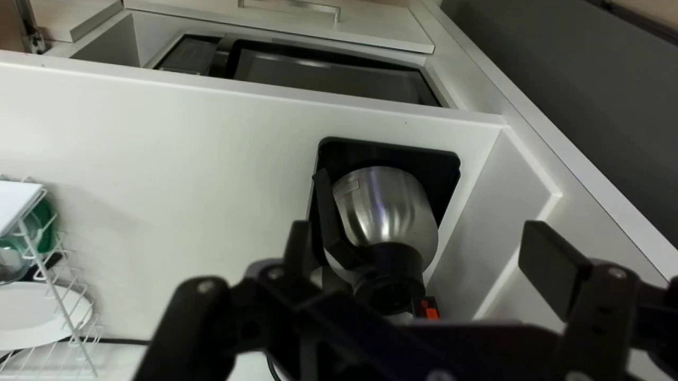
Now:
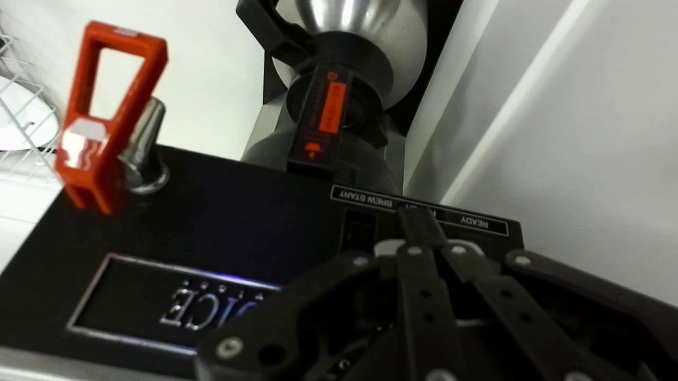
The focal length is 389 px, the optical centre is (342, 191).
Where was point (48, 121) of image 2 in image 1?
[88, 313]
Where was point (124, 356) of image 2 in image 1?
out of view
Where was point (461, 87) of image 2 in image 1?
[452, 244]
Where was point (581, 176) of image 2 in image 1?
hidden
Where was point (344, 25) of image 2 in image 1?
[385, 238]
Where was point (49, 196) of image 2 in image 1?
out of view
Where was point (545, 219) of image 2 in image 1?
hidden
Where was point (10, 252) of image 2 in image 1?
out of view
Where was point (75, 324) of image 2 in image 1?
out of view
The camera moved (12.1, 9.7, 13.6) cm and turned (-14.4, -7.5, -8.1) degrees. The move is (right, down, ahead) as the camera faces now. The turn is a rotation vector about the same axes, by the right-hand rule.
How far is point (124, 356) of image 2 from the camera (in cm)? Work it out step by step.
Same point in image 1: out of view, so can't triangulate
Estimated depth ≈ 13.2 cm
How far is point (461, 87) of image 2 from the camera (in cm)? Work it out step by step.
Same point in image 1: (452, 244)
Lens distortion: small
With the camera's turn undone = (452, 244) rotated by (14.4, 7.5, 8.1) degrees = (506, 165)
Disparity in y = 165 - 87 = 78 px
Pixels from centre = 165 - 191 = -26 px
Depth = (focal length * move down - pixels from centre * move ahead) / disparity = (389 * 9.7 - (-26) * 13.6) / 78 = (3773.3 - (-353.6)) / 78 = 4126.9 / 78 = 52.9 cm
